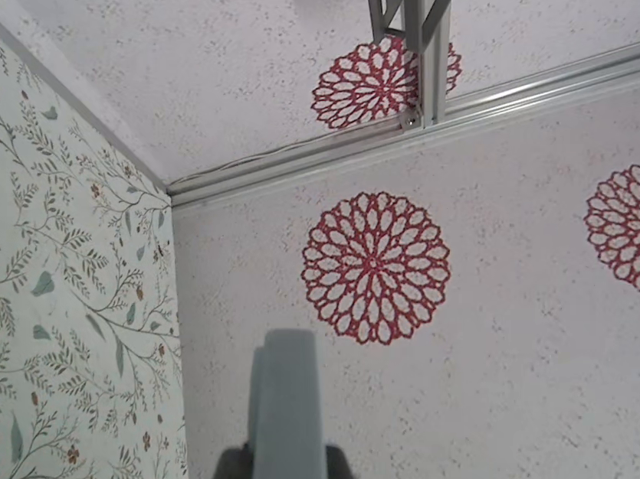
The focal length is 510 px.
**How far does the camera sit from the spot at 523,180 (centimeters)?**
74.9

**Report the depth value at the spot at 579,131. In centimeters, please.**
75.4

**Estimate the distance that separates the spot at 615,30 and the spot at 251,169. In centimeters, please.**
54.3

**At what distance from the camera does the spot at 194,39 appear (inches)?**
22.1

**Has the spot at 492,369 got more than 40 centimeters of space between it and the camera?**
yes

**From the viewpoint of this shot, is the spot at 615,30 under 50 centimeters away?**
no

